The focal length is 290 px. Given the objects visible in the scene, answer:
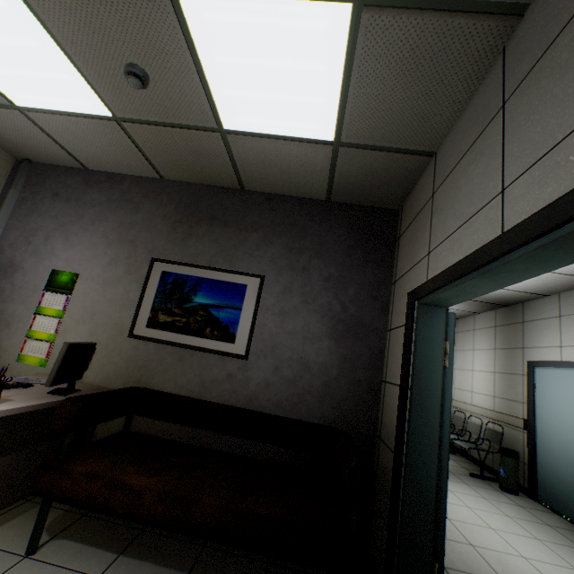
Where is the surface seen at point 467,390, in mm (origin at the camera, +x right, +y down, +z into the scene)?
(4336, 2486, 6887)

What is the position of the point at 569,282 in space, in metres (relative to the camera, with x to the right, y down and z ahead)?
(4.19, -0.06, 4.27)

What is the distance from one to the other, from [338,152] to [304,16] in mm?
1062

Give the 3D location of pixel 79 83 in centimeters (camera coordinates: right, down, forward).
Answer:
(-166, -162, 229)

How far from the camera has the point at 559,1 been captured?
3.80 ft

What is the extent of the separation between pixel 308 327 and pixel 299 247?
881 mm

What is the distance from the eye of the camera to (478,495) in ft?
14.2

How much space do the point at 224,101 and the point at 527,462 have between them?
6.78 m

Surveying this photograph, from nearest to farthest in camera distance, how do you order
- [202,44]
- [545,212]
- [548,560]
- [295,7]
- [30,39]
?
[545,212], [295,7], [202,44], [30,39], [548,560]

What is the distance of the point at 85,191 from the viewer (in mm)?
3502

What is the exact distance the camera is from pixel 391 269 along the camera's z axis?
3.05 m

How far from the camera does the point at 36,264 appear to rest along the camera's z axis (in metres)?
3.30

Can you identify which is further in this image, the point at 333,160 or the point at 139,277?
the point at 139,277

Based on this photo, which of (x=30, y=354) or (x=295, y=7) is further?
(x=30, y=354)

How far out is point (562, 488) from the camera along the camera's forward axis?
414 cm

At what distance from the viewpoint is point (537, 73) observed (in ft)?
3.99

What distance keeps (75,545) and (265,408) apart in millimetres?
1600

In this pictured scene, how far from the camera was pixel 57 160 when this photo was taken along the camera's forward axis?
3498 millimetres

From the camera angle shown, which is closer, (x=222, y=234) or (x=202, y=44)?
(x=202, y=44)

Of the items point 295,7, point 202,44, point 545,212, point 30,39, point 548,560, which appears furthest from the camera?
point 548,560

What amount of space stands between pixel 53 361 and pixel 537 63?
14.2 ft

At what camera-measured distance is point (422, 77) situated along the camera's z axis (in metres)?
1.76

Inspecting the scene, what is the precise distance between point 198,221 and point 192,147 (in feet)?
2.61
